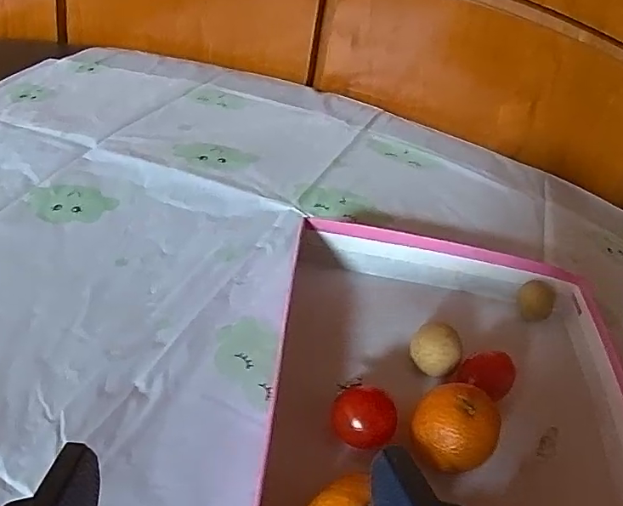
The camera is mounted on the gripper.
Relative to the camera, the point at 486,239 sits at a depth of 37 cm.
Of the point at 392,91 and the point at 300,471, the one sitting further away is the point at 392,91.
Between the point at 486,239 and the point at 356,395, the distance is 21 cm.
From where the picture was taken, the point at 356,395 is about 21 cm away.
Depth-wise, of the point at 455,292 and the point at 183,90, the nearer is the point at 455,292.
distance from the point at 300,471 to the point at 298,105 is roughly 38 cm
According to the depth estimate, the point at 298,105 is 50 cm from the camera.
